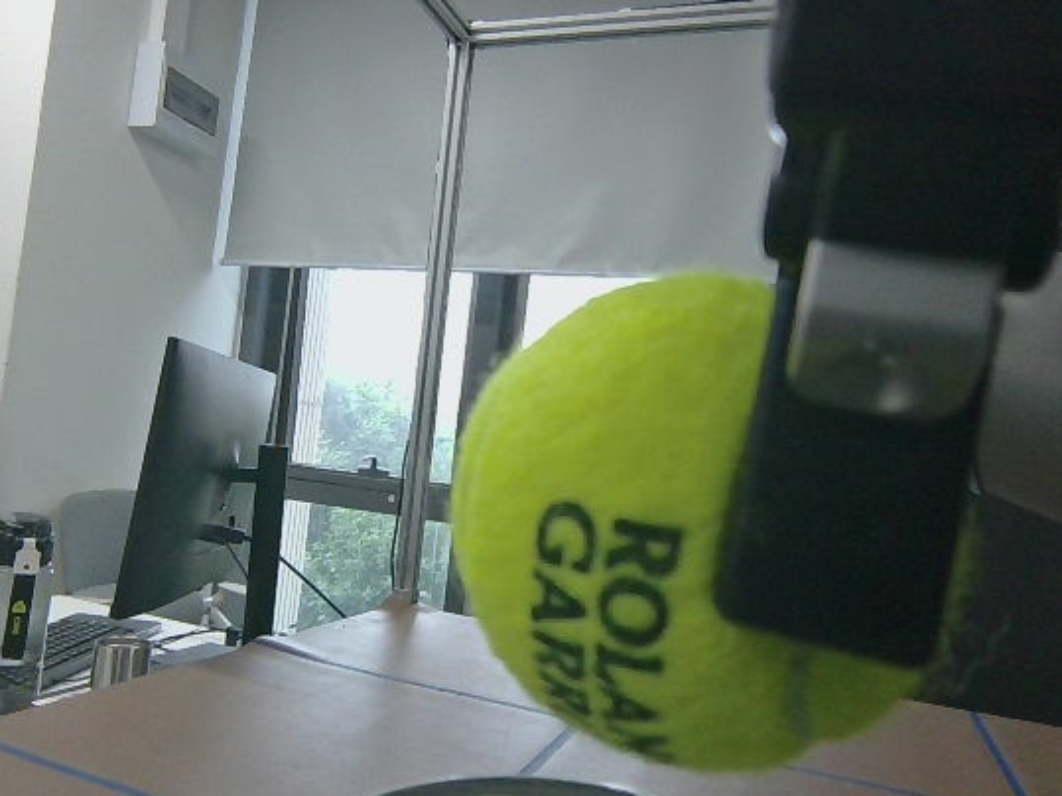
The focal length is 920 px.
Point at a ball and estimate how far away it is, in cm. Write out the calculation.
Pixel: (599, 452)
Edges: (571, 316), (744, 769)
Apparent size = sqrt((744 - 571)^2 + (769 - 316)^2) = 485 px
Real size: about 6.6 cm
Distance = focal length * real size / apparent size = 920 * 6.6 / 485 = 12.5 cm
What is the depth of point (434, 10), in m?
1.393
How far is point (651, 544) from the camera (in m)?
0.116
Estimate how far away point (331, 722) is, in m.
0.836
